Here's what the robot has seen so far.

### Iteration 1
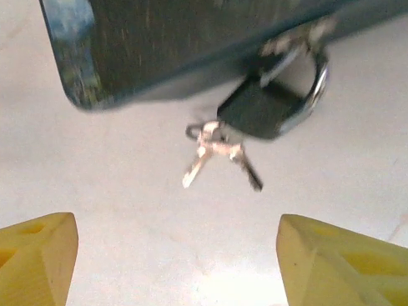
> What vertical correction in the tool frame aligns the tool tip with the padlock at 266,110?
up 0.3 in

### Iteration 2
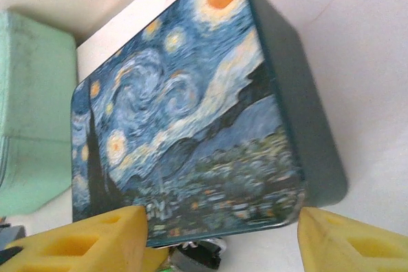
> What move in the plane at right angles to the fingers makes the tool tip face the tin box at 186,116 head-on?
left 0.7 in and up 0.6 in
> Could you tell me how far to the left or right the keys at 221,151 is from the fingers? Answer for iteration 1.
right 1.0 in
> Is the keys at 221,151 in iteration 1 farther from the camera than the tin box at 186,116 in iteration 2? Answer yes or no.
yes
